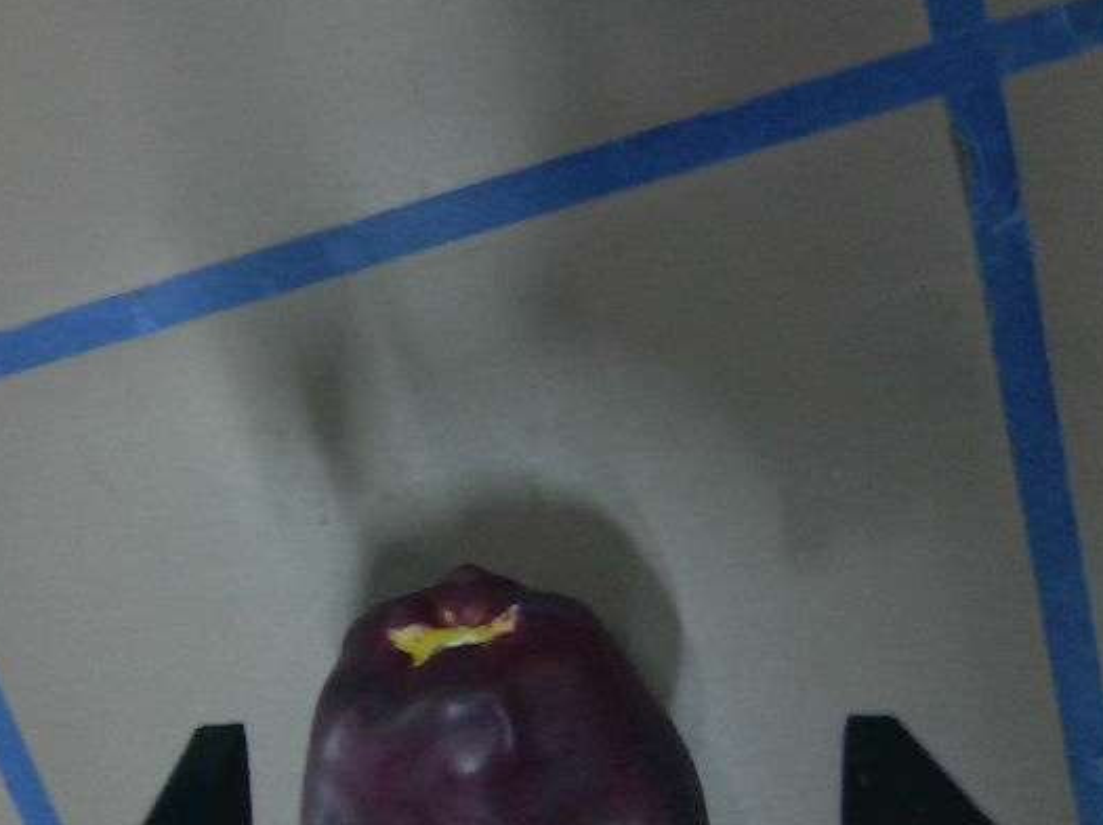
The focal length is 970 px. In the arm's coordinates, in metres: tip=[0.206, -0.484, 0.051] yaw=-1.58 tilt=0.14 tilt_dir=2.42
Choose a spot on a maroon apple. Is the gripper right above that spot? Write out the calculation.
Maroon apple: pixel (492, 750)
Spot straight below the gripper: (539, 725)
Error right in the image ≈ -0.008 m
Error up in the image ≈ -0.003 m
Image right, in the arm's axes = (cos(yaw), sin(yaw)) = (cos(-1.58), sin(-1.58)) = (-0.009, -1.000)
Image up, in the arm's axes = (-sin(yaw), cos(yaw)) = (1.000, -0.009)
Move = error right × image right + error up × image up = -0.008 × (-0.009, -1.000) + (-0.003) × (1.000, -0.009) = (-0.003, 0.008) m
Target = tip + move = (0.206, -0.484) + (-0.003, 0.008) = (0.203, -0.476) m
Length of the move = √((-0.003)² + 0.008²) = 0.009 m
Lined up (within 0.02 m)? 0.009 < 0.02, so yes
